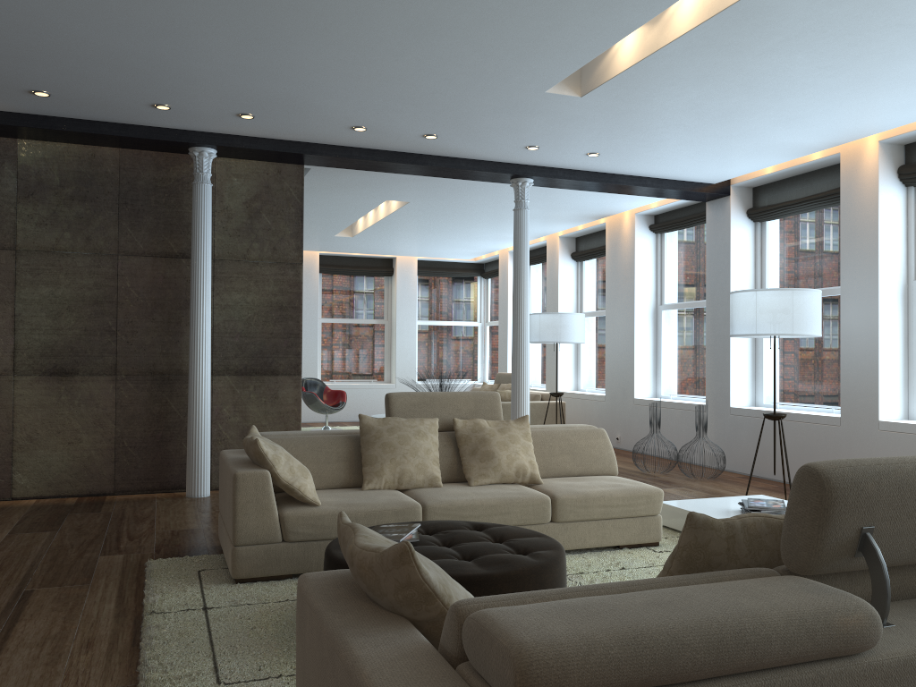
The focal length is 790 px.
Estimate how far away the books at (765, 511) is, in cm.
503.2
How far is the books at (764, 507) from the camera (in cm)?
503.2
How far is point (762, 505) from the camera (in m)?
5.034
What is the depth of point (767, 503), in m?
5.028
